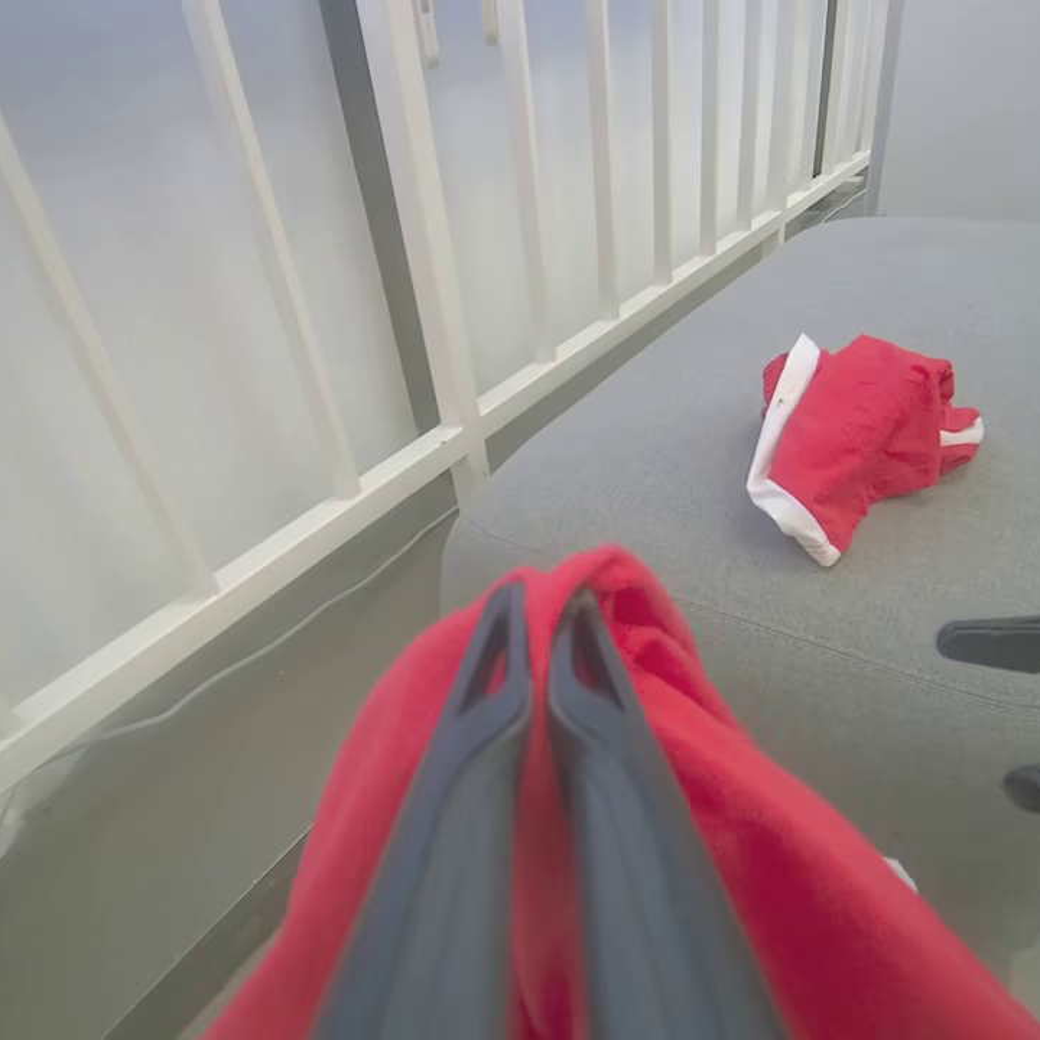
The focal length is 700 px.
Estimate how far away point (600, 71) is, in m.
1.04
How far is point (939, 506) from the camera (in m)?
0.55
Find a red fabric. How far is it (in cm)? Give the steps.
Location: (863, 452)
Endpoints: (818, 364), (912, 491)
Size in pixels = √((912 - 818)² + (491 - 364)²) = 158 px
Real size ≈ 12.8 cm
Distance = focal length × real size / size in pixels = 700 × 12.8 / 158 = 56.7 cm
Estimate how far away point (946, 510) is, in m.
0.54
